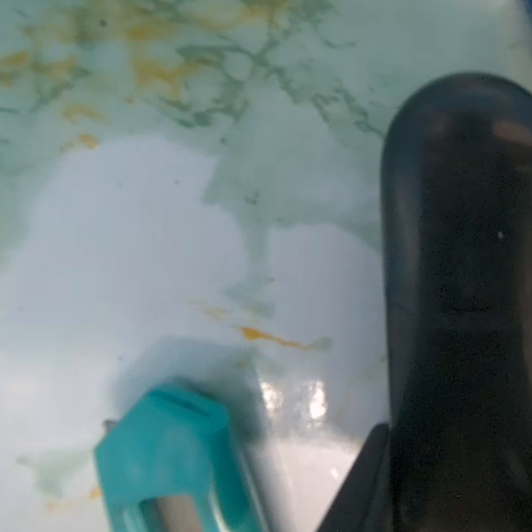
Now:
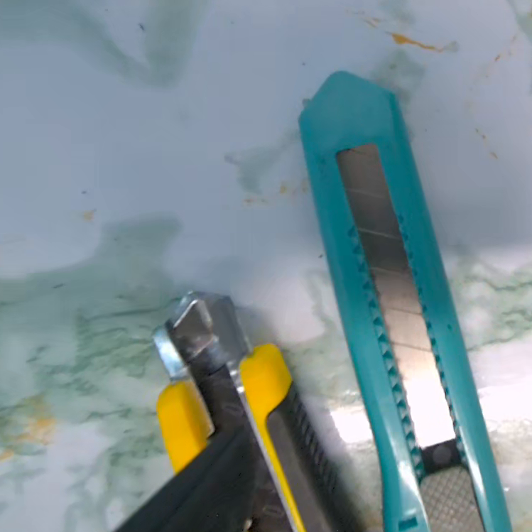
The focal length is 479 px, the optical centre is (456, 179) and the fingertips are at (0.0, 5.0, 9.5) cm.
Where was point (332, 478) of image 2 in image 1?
out of view
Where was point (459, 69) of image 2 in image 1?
[330, 369]
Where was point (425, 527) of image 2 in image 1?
out of view
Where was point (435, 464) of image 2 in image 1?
out of view
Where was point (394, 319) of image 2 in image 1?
out of view
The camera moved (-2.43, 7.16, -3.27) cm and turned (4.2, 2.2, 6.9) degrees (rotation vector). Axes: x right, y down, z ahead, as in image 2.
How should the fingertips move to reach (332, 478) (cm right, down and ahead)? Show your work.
Match in image 1: out of view, so can't triangulate
Depth by eye ≈ 12.8 cm
Right of the camera ≈ -3.3 cm
Down from the camera ≈ 7.5 cm
From the fingertips = (right, down, depth) − fingertips = (-3.3, 7.5, 12.8) − (0.0, 5.0, 9.5) = (-3.3, 2.5, 3.3) cm
Between the fingers? no
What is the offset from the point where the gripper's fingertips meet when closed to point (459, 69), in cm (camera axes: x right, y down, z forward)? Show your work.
Match in image 1: (330, 369)
Lens distortion: small
Corrected for the turn = (330, 369) rotated by (-4.2, -2.2, -6.9) degrees = (333, 429)
Parallax in y = 429 − 69 = 360 px
Pixels from centre = 429 − 179 = 250 px
Depth = (focal length × move down − pixels from centre × move ahead) ÷ parallax = (479 × 7.16 − 250 × (-3.27)) ÷ 360 = (3429.64 − (-817.5)) ÷ 360 = 4247.14 ÷ 360 = 11.8 cm
Right of the camera ≈ 0.1 cm
Down from the camera ≈ -2.5 cm
From the fingertips = (right, down, depth) − fingertips = (0.1, -2.5, 11.8) − (0.0, 5.0, 9.5) = (0.1, -7.5, 2.3) cm
Between the fingers? no
